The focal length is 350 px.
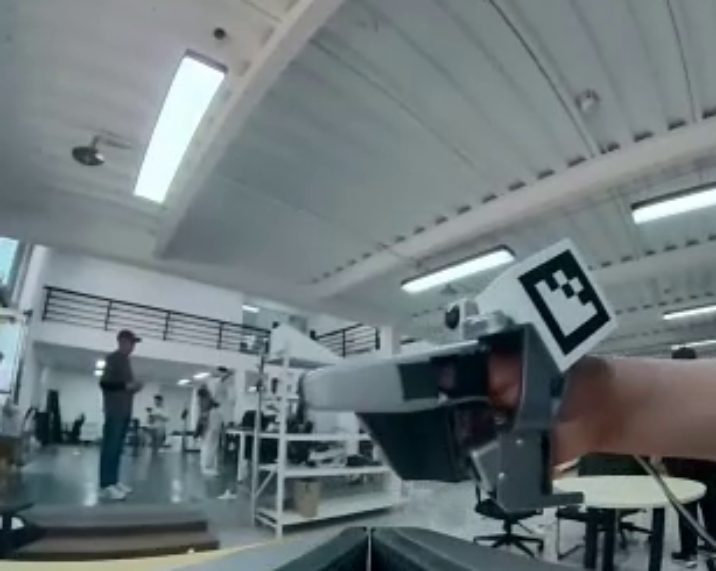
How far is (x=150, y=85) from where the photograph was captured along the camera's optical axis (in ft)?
5.857

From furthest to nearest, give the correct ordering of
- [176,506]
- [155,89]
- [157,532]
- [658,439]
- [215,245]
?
[215,245] > [176,506] > [157,532] > [155,89] > [658,439]

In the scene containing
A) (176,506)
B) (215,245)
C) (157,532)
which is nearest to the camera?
(157,532)

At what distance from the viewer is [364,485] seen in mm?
4475

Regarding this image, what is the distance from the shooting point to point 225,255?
373.5cm

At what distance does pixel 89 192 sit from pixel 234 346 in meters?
3.464

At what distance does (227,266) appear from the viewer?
3.886m

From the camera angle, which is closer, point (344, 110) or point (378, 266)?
point (344, 110)

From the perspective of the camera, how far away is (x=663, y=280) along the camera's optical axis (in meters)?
3.693

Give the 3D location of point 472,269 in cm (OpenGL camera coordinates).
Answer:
(101.9, 16.4, -311.9)

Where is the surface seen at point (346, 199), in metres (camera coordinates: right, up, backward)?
(-0.093, 0.699, -2.880)

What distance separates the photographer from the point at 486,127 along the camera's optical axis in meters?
2.120

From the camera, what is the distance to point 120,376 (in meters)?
2.968

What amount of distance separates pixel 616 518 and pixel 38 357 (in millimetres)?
7722

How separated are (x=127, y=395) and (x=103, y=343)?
2.874m

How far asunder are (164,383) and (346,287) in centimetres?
367.7

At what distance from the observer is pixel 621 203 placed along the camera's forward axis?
2.583m

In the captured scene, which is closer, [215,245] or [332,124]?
[332,124]

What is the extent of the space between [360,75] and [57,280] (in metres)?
5.786

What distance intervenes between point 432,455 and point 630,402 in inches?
5.45

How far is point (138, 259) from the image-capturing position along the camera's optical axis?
3181 mm

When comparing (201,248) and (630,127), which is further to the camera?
(201,248)

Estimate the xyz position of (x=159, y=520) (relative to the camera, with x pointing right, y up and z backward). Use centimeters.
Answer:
(-175.5, -196.7, -237.9)
